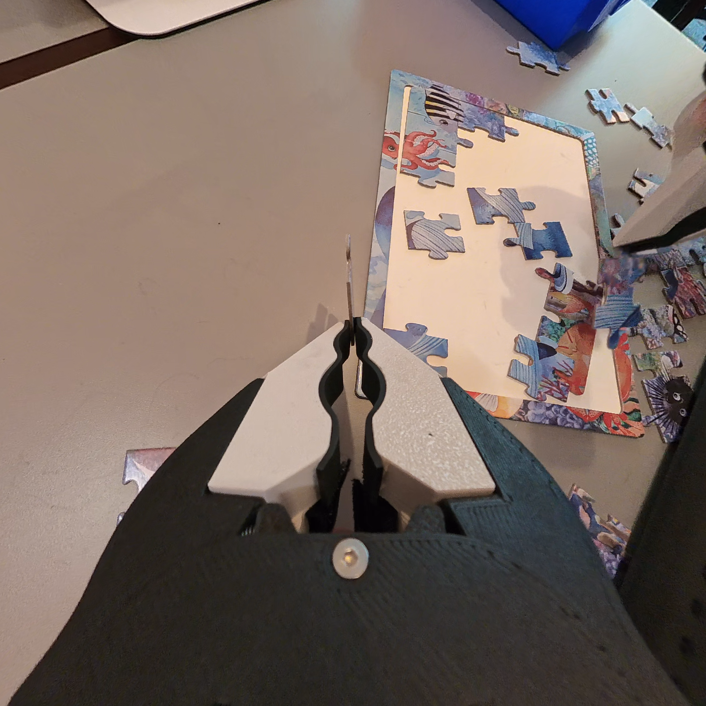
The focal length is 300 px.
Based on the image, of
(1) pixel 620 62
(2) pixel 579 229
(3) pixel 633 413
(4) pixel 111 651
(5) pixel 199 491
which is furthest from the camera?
(1) pixel 620 62

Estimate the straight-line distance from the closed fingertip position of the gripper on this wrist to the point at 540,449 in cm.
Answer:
15.8

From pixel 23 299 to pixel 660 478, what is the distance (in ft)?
1.39

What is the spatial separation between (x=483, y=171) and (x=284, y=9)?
9.07 inches

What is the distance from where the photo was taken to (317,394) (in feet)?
0.29

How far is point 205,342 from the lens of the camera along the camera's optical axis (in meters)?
0.18

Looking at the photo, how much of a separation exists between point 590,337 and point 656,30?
48.7cm

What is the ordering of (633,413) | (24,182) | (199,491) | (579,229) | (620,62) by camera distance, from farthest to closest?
(620,62), (579,229), (633,413), (24,182), (199,491)

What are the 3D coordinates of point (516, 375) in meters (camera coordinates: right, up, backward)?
(0.116, -0.016, -0.210)

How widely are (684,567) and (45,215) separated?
1.431 ft

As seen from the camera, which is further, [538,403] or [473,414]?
[538,403]

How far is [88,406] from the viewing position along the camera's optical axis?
6.17 inches

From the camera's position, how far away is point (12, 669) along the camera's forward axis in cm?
12.6

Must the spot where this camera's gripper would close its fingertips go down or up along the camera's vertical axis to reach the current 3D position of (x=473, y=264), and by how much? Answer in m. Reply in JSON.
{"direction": "up", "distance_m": 0.053}

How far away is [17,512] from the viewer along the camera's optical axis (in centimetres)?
14.0

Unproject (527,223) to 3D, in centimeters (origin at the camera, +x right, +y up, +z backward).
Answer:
(14.9, 11.1, -25.3)

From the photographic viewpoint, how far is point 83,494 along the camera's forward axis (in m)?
0.15

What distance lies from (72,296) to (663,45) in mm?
700

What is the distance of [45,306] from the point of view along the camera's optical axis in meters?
0.17

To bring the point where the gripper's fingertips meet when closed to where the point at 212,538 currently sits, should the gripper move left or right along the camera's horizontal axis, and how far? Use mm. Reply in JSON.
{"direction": "left", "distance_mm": 26}

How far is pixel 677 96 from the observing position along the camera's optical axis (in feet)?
1.16

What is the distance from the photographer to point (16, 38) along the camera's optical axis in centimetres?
20.6

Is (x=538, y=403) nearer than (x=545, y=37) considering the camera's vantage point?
Yes

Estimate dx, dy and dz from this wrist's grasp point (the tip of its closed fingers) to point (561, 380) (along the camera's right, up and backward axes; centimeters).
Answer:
(15.2, -3.5, -6.5)

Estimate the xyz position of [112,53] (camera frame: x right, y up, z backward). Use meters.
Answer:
(-0.177, 0.221, -0.218)

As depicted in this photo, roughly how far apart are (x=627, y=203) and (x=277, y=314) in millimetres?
348
